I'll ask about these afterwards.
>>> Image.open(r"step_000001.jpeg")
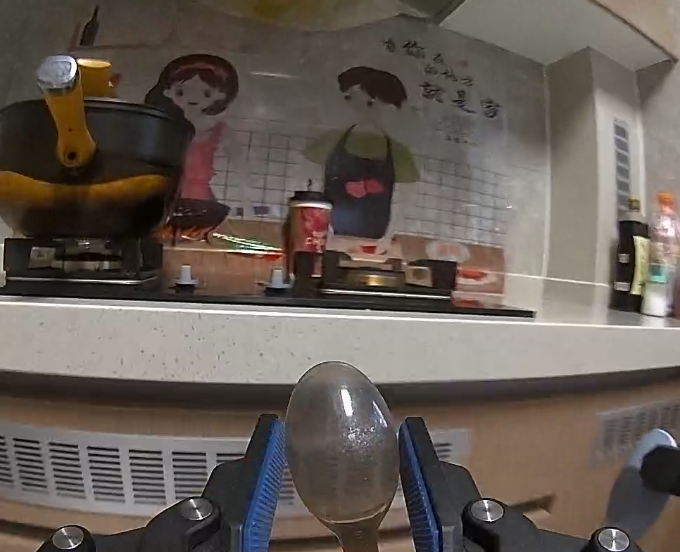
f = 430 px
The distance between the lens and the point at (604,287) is 90cm.
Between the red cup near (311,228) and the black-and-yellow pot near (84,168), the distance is 47cm.
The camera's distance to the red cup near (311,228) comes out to 83cm.
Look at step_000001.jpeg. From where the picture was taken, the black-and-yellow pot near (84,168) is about 42cm away.
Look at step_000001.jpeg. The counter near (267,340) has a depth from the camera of 31cm.
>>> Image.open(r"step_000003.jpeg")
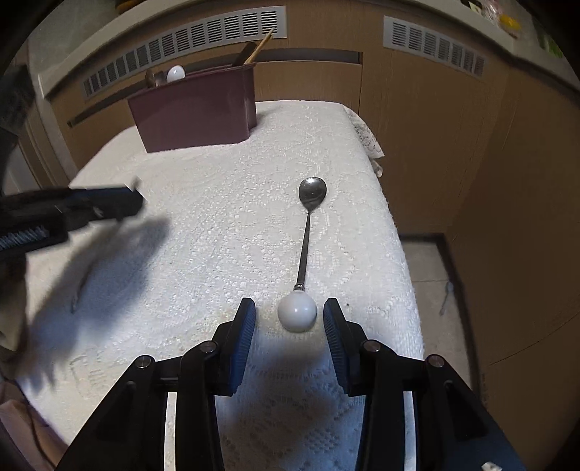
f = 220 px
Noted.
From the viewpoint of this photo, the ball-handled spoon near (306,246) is 16cm away.
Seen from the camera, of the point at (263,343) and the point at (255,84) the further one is the point at (255,84).
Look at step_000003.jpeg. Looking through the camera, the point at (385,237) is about 16cm away.
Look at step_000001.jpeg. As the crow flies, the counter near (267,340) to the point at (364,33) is 88cm.
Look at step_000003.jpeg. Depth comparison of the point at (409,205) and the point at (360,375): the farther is the point at (409,205).
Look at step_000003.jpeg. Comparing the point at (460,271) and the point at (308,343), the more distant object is the point at (460,271).
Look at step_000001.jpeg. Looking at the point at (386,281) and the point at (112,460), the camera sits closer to the point at (112,460).
